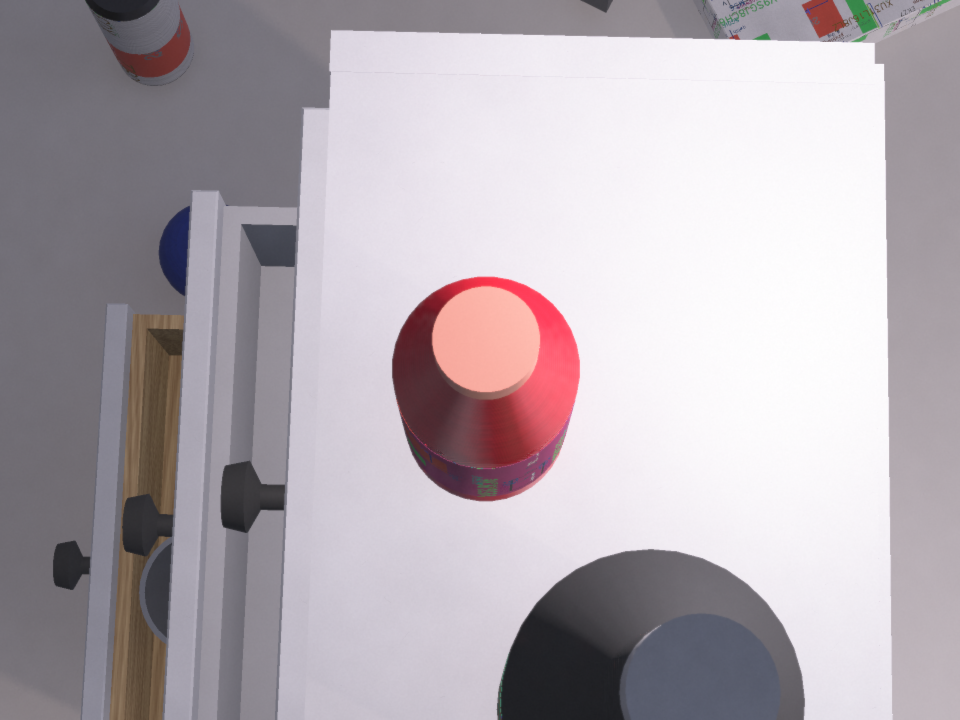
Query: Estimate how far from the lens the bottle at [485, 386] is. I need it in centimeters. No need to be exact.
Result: 55
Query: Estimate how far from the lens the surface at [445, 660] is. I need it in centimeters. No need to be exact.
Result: 68
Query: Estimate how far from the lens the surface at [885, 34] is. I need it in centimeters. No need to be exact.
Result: 136
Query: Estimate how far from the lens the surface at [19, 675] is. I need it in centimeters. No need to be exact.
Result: 129
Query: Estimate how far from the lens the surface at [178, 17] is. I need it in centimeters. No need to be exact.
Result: 129
